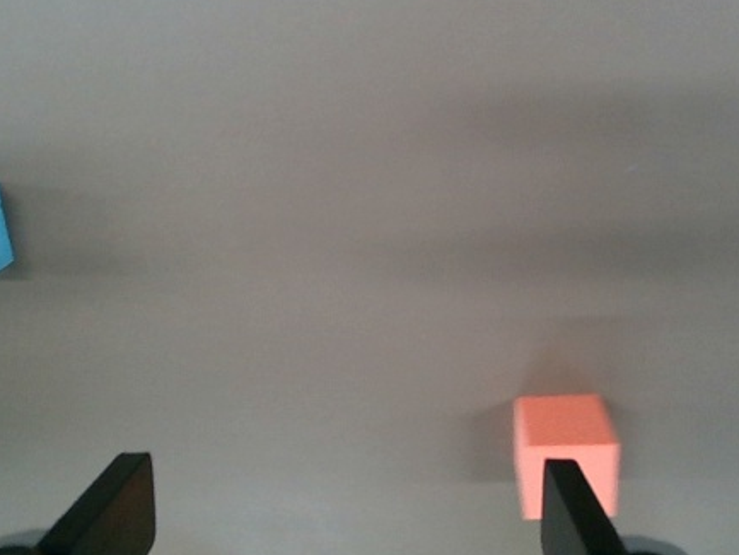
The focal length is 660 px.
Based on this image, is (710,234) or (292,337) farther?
(292,337)

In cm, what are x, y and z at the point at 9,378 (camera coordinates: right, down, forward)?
(-27.7, 7.7, 52.3)

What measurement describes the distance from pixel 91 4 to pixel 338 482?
0.390 metres

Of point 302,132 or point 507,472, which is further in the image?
point 507,472

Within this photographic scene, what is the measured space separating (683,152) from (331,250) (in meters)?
0.240

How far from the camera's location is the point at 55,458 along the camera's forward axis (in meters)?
0.553

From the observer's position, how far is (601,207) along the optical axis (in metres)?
0.430

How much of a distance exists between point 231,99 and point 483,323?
231 mm

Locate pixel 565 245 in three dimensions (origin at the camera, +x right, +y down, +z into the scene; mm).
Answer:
(133, -22, 443)

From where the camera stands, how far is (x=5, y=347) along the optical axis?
0.511m

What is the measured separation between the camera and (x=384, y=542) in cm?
56.7

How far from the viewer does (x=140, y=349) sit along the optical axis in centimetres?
50.3

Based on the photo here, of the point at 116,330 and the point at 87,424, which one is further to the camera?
the point at 87,424

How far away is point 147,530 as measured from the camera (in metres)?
0.158

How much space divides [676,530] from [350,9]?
1.559 ft

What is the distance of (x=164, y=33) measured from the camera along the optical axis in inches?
15.91

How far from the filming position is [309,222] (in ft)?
1.478

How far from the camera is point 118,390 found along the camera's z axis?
52.0cm

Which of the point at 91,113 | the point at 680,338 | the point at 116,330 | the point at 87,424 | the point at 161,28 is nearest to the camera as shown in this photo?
the point at 161,28

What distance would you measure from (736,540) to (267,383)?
1.317ft

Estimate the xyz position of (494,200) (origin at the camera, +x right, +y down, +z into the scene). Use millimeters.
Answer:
(83, -51, 434)

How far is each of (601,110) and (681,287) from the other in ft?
0.461

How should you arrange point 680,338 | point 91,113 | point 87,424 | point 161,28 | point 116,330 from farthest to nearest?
1. point 87,424
2. point 116,330
3. point 680,338
4. point 91,113
5. point 161,28
